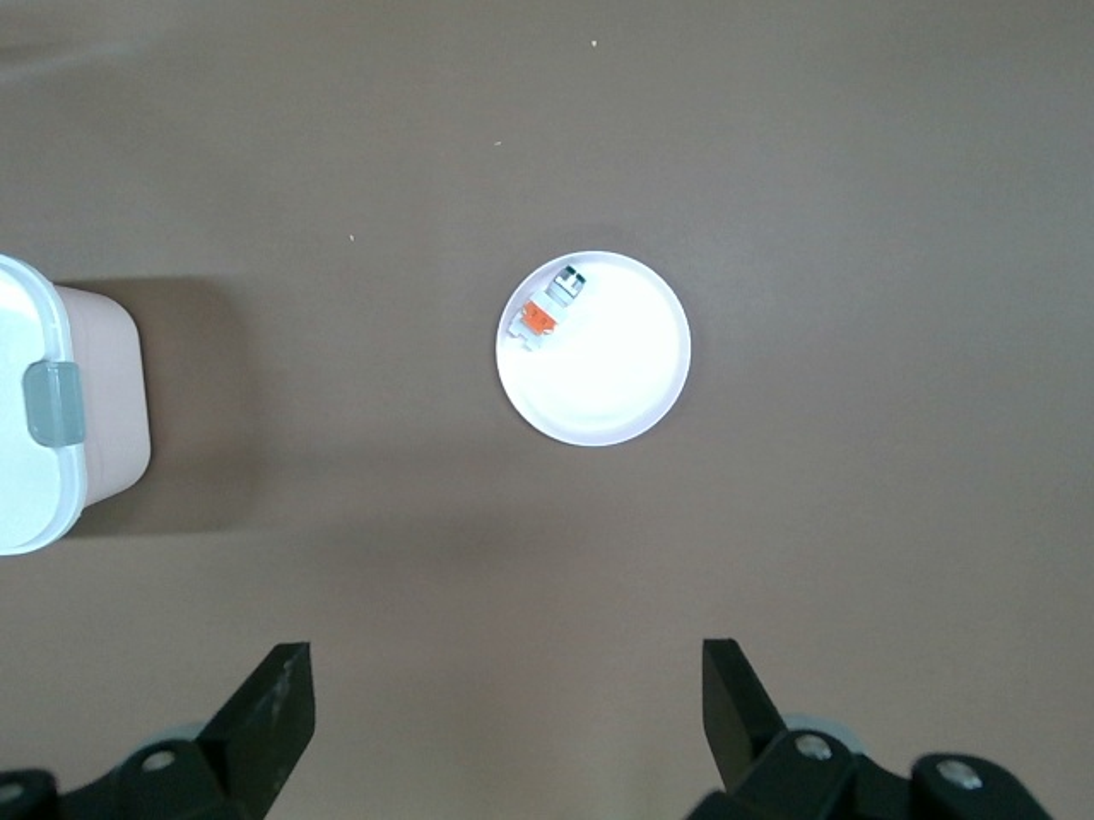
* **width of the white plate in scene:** 183 mm.
